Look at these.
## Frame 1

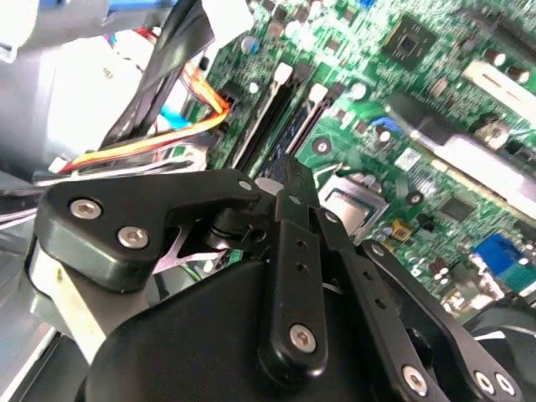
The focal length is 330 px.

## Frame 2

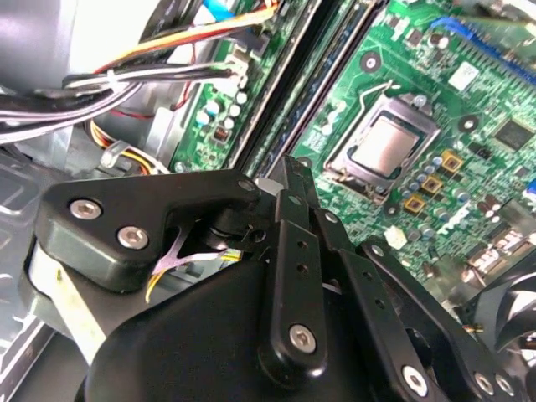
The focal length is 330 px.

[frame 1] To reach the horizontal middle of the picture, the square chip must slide left.
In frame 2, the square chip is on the right.
